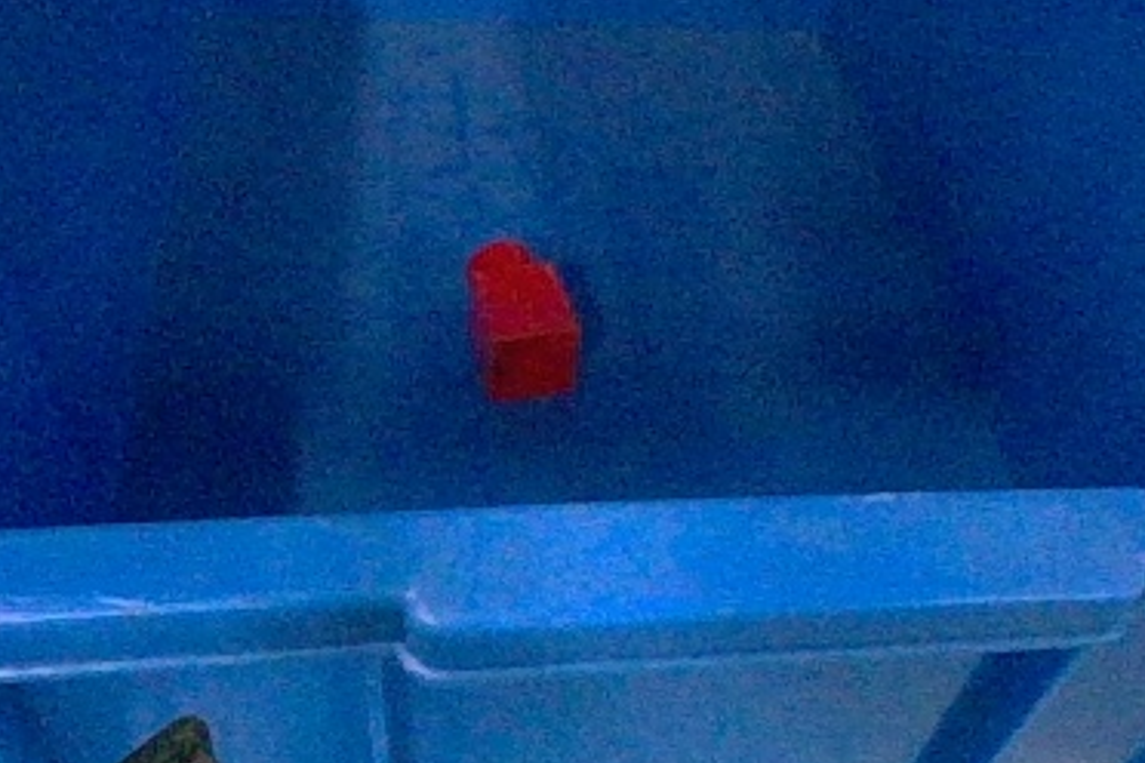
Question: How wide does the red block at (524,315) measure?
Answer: 3.6 centimetres.

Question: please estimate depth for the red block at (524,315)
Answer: 42.9 centimetres.

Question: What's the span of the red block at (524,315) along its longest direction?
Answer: 5.7 centimetres.

